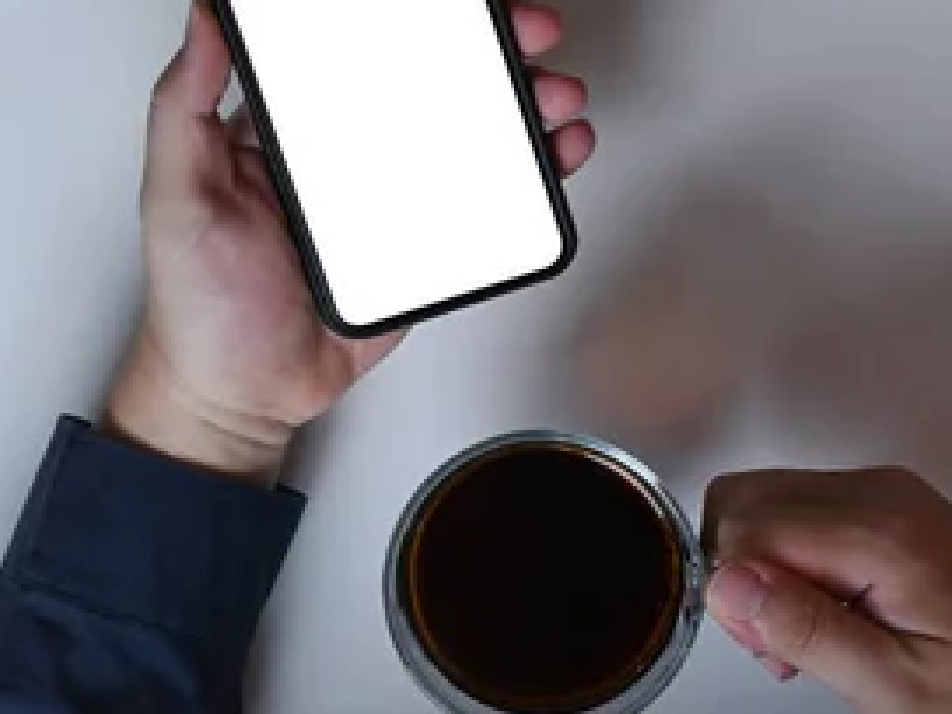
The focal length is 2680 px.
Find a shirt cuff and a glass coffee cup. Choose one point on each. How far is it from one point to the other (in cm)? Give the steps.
Shirt cuff: at (152, 537), depth ≈ 80.5 cm
Glass coffee cup: at (544, 586), depth ≈ 73.4 cm
Gap in the image plane ≈ 11.7 cm
Depth gap = 80.5 - 73.4 = 7.1 cm
Distance = √(gap in the image plane² + depth gap²) = √(11.7² + 7.1²) = 13.7 cm
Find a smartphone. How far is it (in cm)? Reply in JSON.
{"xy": [376, 50], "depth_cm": 75.0}
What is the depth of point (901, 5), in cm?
82.6
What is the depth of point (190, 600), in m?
0.797
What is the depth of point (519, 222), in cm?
75.8
